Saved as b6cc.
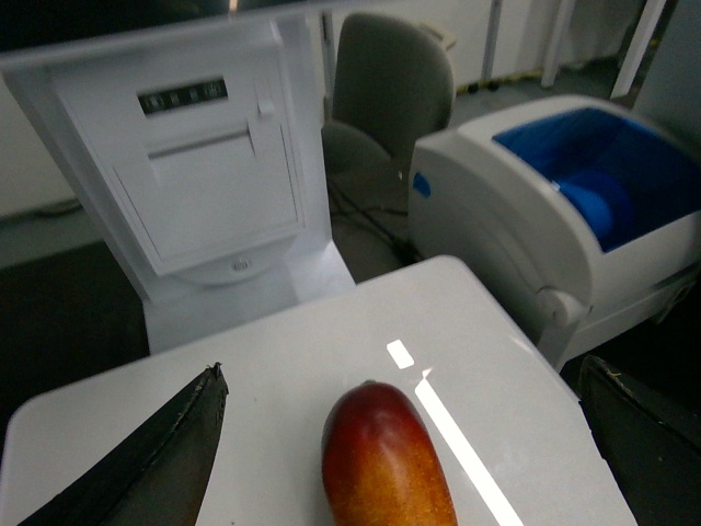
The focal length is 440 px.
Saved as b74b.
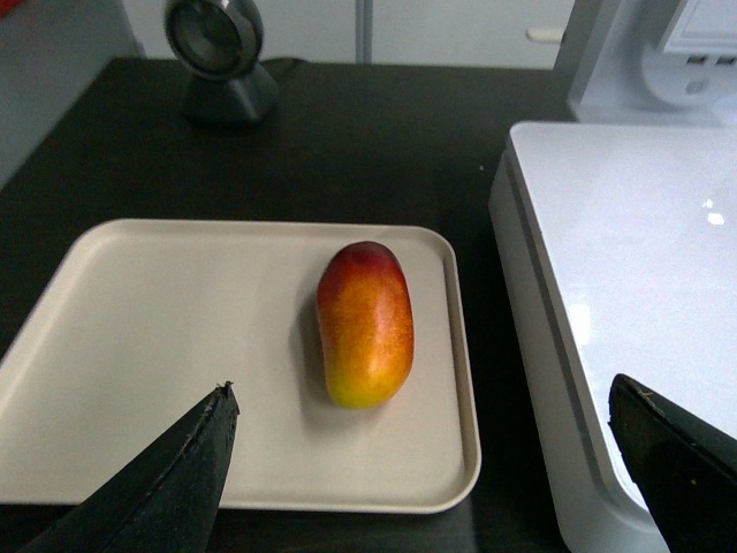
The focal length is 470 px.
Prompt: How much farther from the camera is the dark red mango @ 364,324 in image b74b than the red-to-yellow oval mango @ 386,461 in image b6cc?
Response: 6.1 cm

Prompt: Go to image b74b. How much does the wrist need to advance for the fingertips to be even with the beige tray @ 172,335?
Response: 18.6 cm

